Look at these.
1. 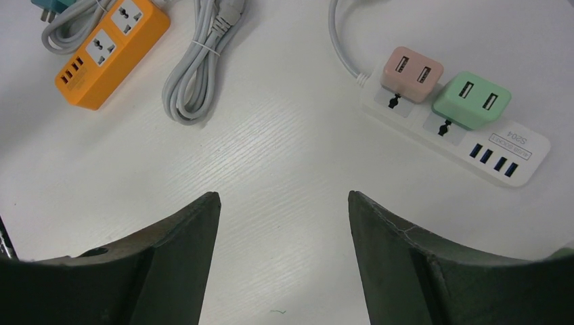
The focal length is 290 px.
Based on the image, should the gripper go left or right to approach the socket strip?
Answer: right
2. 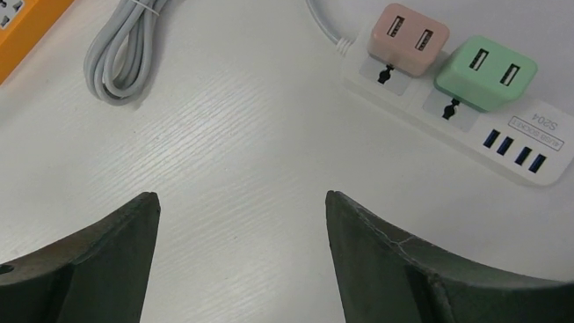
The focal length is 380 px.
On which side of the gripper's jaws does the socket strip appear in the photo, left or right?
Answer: right
